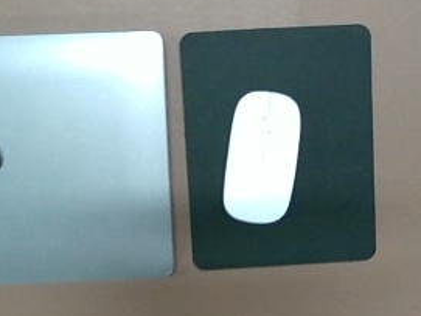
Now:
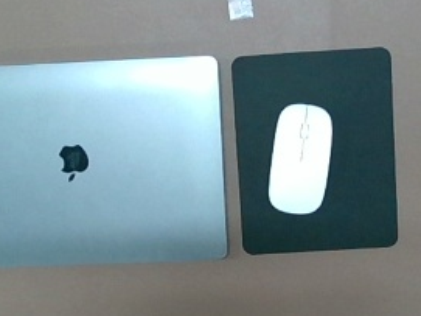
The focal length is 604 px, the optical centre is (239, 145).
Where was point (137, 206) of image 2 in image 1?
[63, 214]
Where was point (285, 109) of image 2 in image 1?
[244, 97]
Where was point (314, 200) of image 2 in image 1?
[278, 206]
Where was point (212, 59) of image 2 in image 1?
[155, 35]
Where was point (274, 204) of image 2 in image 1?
[230, 211]
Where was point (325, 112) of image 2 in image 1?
[292, 101]
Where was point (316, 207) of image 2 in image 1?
[280, 215]
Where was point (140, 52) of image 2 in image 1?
[67, 25]
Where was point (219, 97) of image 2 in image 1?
[164, 81]
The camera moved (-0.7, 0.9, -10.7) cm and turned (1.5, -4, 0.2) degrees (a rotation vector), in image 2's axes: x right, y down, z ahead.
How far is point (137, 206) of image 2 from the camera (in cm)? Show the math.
In image 1: (63, 214)
Lens distortion: small
With the camera's turn undone = (63, 214) rotated by (-1.5, 4, -0.2) degrees = (108, 229)
Shift in x = 108 − 137 = -29 px
Pixels from centre = 108 − 239 = -131 px
Depth = (focal length × move right − pixels from centre × move ahead) / shift = (604 × (-0.7) − (-131) × (-10.7)) / (-29) = (-422.8 − 1401.7) / (-29) = -1824.5 / (-29) = 62.9 cm
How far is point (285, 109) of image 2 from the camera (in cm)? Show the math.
In image 1: (244, 97)
Lens distortion: small
With the camera's turn undone = (244, 97) rotated by (-1.5, 4, -0.2) degrees = (286, 113)
Shift in y = 113 − 109 = 4 px, too small to triangulate
Depth ≈ 62.1 cm
